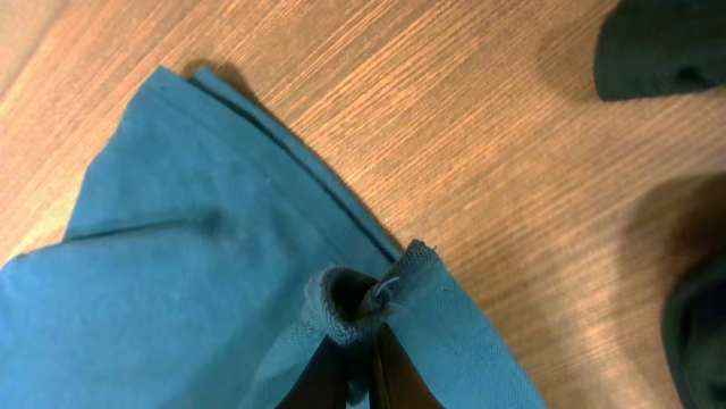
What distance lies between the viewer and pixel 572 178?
165 millimetres

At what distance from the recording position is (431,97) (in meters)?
0.192

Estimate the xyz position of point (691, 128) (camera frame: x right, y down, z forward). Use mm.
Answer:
(136, -31, 149)

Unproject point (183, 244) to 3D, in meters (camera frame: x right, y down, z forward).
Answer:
(-0.112, 0.026, 0.232)

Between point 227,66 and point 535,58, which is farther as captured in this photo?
point 227,66

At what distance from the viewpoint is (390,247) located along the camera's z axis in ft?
0.640

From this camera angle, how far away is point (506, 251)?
175mm

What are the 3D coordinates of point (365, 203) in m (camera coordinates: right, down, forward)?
(0.004, 0.000, 0.203)

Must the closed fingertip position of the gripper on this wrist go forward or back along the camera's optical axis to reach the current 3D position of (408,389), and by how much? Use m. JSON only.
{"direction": "back", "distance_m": 0.035}

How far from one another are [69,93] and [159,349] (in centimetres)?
23.3

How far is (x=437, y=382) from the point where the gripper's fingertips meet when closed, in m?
0.103

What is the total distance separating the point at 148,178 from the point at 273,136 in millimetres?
102

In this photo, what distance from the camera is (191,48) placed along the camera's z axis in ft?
0.848

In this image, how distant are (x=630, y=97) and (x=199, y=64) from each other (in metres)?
0.251

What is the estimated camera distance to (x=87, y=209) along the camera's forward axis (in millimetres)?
276

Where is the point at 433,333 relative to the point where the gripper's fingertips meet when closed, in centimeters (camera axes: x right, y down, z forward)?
(3.6, 2.7, 8.1)

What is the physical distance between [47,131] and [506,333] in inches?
15.57

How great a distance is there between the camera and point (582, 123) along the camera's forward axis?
16.5 centimetres

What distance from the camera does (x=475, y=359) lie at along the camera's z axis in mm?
173

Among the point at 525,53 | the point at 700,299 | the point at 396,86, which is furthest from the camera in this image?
the point at 396,86

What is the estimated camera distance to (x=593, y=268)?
160mm

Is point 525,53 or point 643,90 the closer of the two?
point 643,90

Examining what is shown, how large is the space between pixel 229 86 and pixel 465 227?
173 mm

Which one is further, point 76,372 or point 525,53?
point 76,372

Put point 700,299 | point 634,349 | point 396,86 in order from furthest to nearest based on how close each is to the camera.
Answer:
point 396,86
point 634,349
point 700,299

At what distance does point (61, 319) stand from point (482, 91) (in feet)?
1.094

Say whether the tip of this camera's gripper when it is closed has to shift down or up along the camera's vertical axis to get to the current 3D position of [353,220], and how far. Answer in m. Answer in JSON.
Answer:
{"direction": "up", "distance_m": 0.025}
